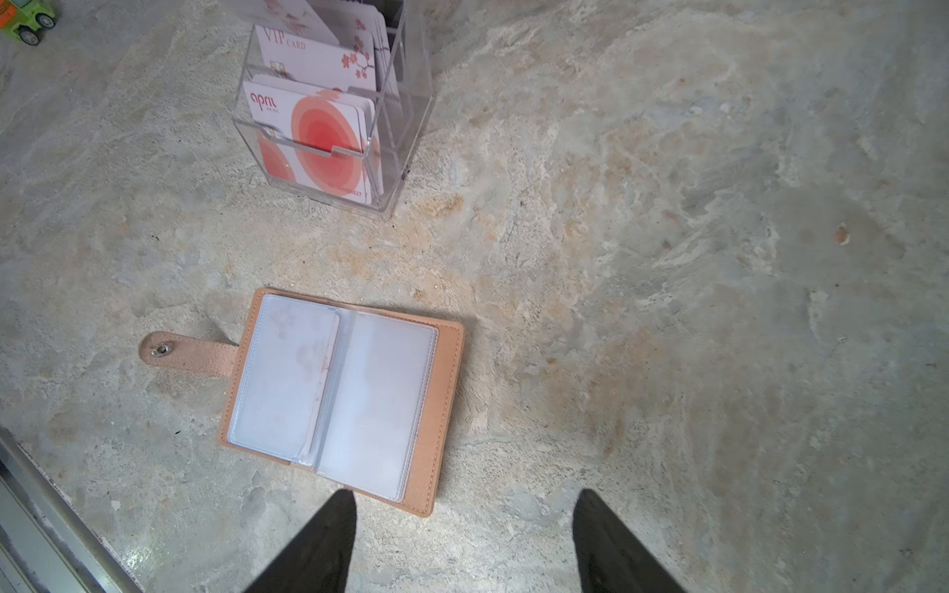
1. How close are the fingertips to the tan card holder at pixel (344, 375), distance-wise (meters)? Roughly is fine. Just the number.
0.14
2. Lateral shift needed to align the end effector with the tan strap at pixel (173, 351) (meters)? Roughly is fine. Just the number. Positive means right.
-0.21
3. Would moving the gripper 0.3 m in its pointing direction leave it still before the tan strap at pixel (173, 351)? Reply YES or NO.
NO
